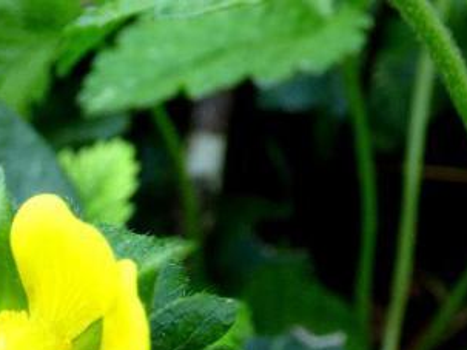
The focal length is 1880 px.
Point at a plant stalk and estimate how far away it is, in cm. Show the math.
Position in the image: (364, 190)
Edge pixels: (355, 57), (367, 335)
Size in the image = √((367 - 355)² + (335 - 57)²) = 278 px
Physical size ≈ 2.7 cm
Distance = focal length · physical size / size in the image = 1880 · 2.7 / 278 = 18.3 cm
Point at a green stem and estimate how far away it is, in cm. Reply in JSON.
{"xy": [409, 210], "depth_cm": 18.2}
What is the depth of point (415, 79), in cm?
19.2
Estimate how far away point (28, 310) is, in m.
0.118
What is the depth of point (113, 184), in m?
0.164
